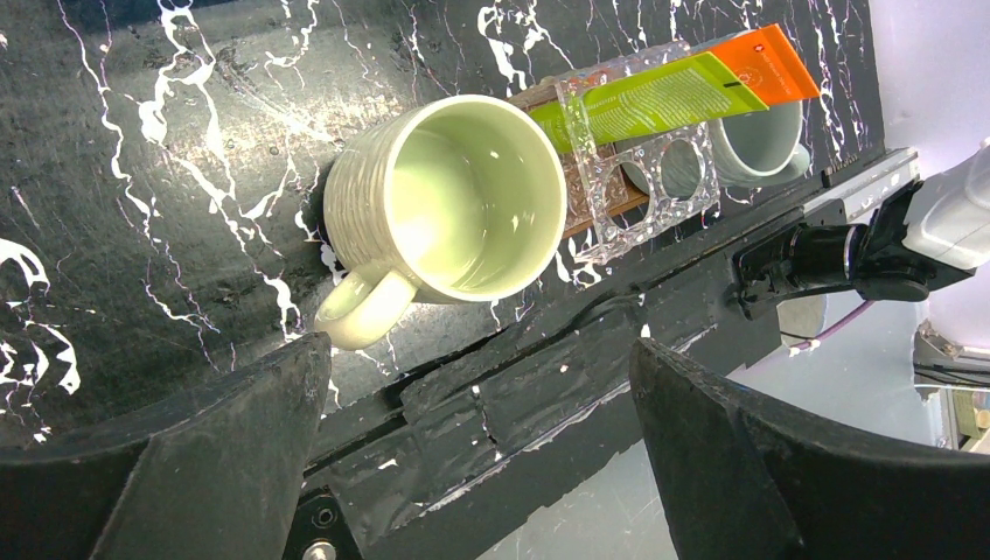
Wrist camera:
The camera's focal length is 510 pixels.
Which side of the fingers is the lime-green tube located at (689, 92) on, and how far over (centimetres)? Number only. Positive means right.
+9
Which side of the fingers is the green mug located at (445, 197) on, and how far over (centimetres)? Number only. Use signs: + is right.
-2
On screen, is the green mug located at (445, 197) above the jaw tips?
Yes.
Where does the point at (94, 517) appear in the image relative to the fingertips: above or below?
Below.
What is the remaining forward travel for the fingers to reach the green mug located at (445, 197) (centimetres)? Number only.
15
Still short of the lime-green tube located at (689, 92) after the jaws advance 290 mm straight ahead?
No.
